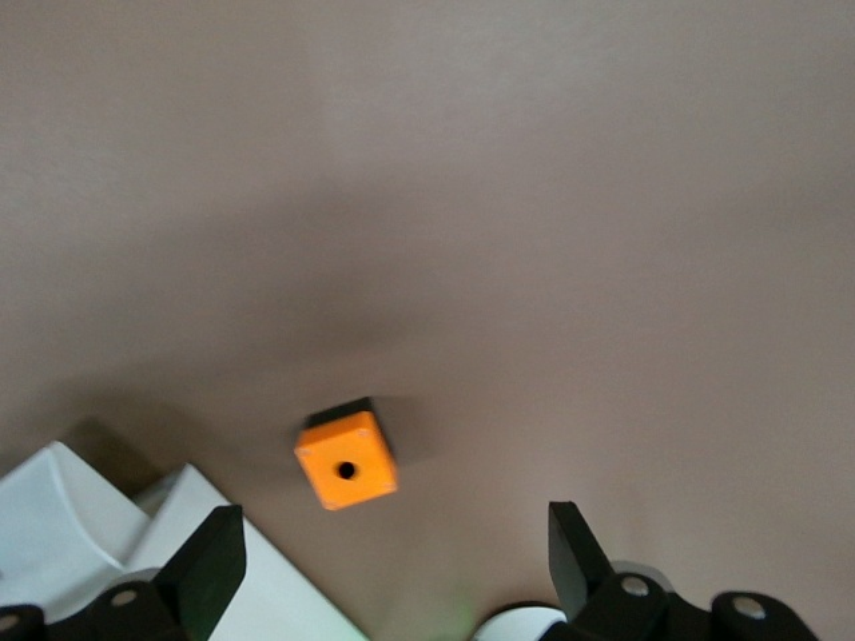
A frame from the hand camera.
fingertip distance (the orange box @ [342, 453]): 34.1 cm.
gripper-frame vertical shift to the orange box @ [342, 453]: Down 10.2 cm.
